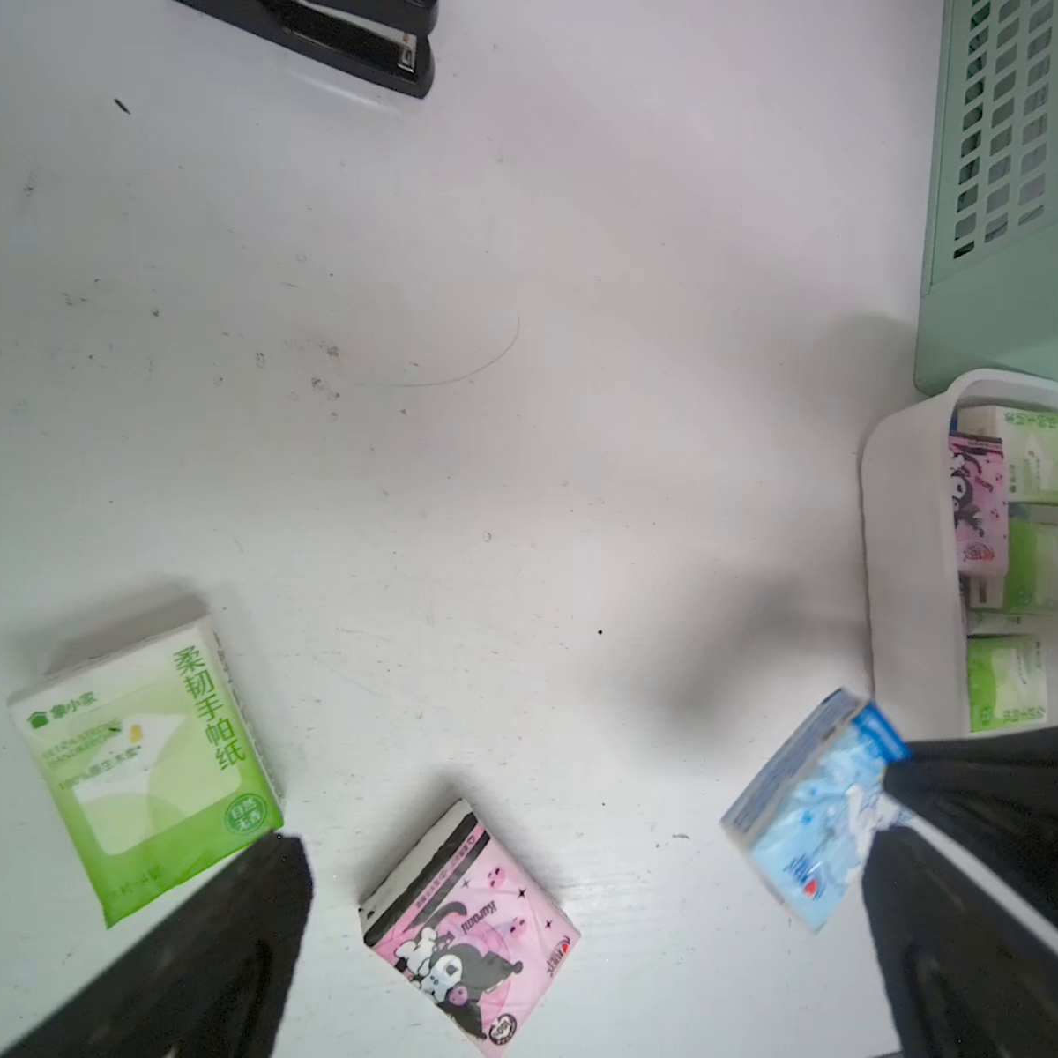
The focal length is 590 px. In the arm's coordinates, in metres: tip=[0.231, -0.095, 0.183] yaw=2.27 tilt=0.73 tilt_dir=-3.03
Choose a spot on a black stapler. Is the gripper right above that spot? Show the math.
Black stapler: at (368, 38)
Where the gripper would land: (409, 696)
Gap right in the picture ≈ -0.029 m
Gap up in the picture ≈ 0.264 m
Picture right, in the arm's axes = (cos(yaw), sin(yaw)) = (cos(2.27), sin(2.27)) = (-0.644, 0.765)
Picture up, in the arm's axes = (-sin(yaw), cos(yaw)) = (-0.765, -0.644)
Move = gap right * picture right + gap up * picture up = -0.029 * (-0.644, 0.765) + 0.264 * (-0.765, -0.644) = (-0.183, -0.192) m
Goal = tip + move = (0.231, -0.095) + (-0.183, -0.192) = (0.048, -0.287) m
Length of the move = sqrt((-0.183)^2 + (-0.192)^2) = 0.265 m
Lined up (within 0.02 m)? 0.265 >= 0.02, so no
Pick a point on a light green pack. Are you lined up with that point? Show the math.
Light green pack: at (134, 733)
Where the gripper would land: (409, 696)
Gap right in the picture ≈ -0.089 m
Gap up in the picture ≈ -0.001 m
Picture right, in the arm's axes = (cos(yaw), sin(yaw)) = (cos(2.27), sin(2.27)) = (-0.644, 0.765)
Picture up, in the arm's axes = (-sin(yaw), cos(yaw)) = (-0.765, -0.644)
Move = gap right * picture right + gap up * picture up = -0.089 * (-0.644, 0.765) + (-0.001) * (-0.765, -0.644) = (0.058, -0.067) m
Goal = tip + move = (0.231, -0.095) + (0.058, -0.067) = (0.289, -0.162) m
Length of the move = sqrt(0.058^2 + (-0.067)^2) = 0.089 m
Lined up (within 0.02 m)? 0.089 >= 0.02, so no
